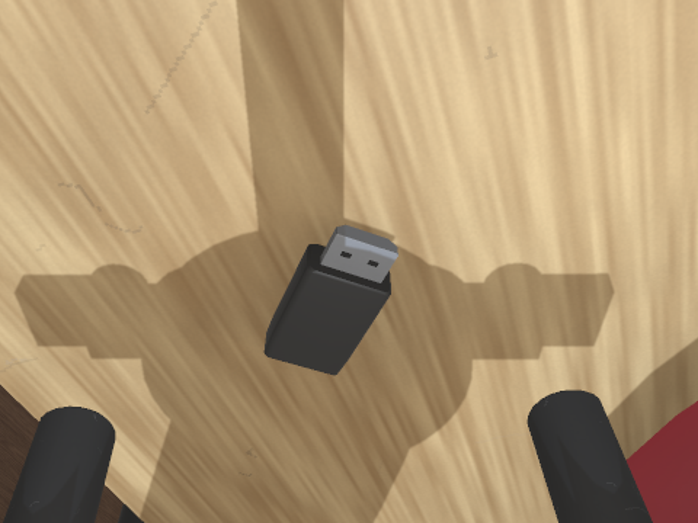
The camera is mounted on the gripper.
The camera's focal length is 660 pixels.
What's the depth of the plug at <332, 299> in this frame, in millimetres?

142 mm

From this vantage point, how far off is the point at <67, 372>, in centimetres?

17.3 cm

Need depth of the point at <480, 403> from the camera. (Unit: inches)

7.1 in

